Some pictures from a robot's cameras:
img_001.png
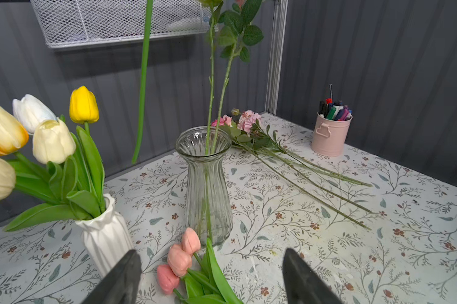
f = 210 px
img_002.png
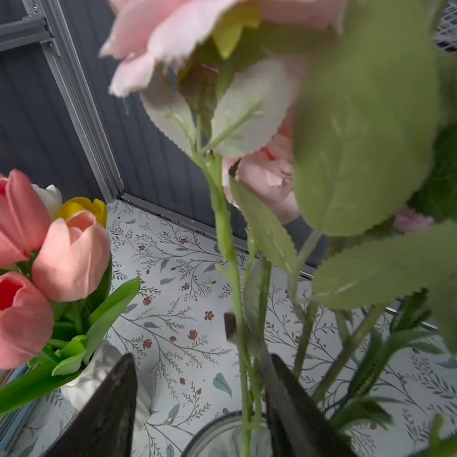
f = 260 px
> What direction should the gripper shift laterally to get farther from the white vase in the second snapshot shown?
right
